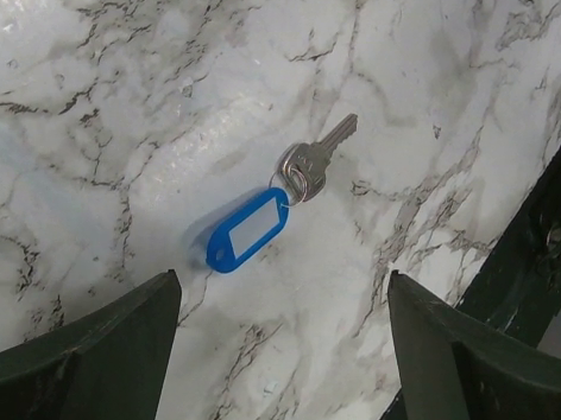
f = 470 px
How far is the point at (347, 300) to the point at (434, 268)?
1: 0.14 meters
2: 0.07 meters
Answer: 2
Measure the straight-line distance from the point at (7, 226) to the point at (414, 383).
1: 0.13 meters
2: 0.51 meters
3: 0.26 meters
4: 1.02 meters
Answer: 1
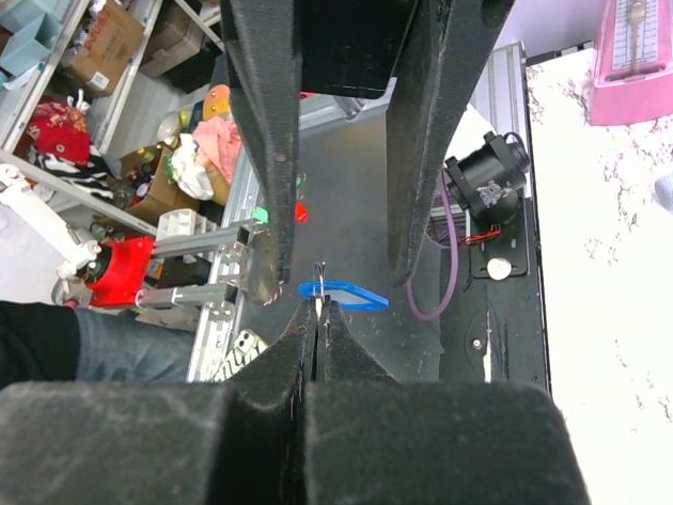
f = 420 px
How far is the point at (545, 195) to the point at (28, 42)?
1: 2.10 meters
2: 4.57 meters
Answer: 1
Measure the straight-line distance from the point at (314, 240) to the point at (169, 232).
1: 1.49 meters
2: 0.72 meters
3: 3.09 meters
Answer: 1
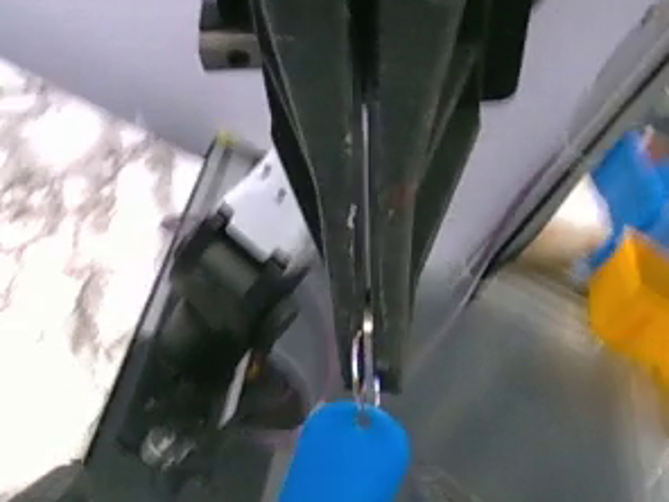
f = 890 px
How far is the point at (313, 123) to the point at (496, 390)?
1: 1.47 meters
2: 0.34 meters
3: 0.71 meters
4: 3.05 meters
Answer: 3
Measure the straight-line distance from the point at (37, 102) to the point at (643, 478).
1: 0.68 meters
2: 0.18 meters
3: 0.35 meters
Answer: 1
